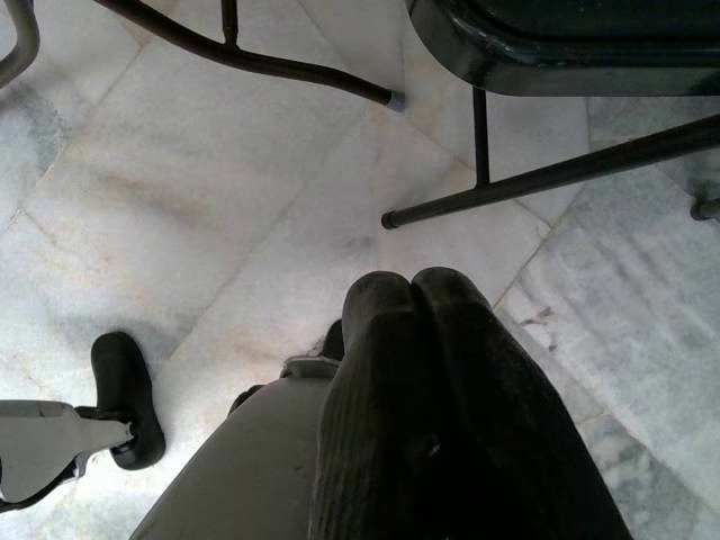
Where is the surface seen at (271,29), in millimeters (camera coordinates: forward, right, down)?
(656, -130, -341)

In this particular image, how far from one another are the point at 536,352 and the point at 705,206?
1.026 feet

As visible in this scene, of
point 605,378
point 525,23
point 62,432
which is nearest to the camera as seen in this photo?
point 525,23

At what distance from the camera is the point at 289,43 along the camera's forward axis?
0.66 metres

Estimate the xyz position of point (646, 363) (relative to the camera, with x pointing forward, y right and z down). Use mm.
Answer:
(640, 405, 141)

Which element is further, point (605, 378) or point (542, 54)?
point (605, 378)

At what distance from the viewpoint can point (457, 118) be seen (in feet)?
2.12

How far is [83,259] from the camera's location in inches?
25.75

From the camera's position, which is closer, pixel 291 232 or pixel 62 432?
pixel 62 432

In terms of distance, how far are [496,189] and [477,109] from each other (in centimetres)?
8.8

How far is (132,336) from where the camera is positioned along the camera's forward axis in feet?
2.13

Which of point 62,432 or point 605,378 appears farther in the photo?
point 605,378

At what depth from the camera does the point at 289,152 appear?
2.131 feet

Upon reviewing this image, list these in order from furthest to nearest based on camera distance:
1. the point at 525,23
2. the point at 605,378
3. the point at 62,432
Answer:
the point at 605,378
the point at 62,432
the point at 525,23

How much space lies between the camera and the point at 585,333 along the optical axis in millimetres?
643

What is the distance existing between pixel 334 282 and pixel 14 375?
19.13 inches

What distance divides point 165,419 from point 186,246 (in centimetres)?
24.7

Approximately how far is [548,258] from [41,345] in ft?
2.44

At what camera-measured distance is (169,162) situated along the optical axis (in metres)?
0.65

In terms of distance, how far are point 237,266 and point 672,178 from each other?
2.074ft

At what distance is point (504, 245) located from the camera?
0.65 meters

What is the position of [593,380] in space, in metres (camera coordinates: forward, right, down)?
(0.642, 0.330, 0.166)

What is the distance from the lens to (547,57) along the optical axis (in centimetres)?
22.8
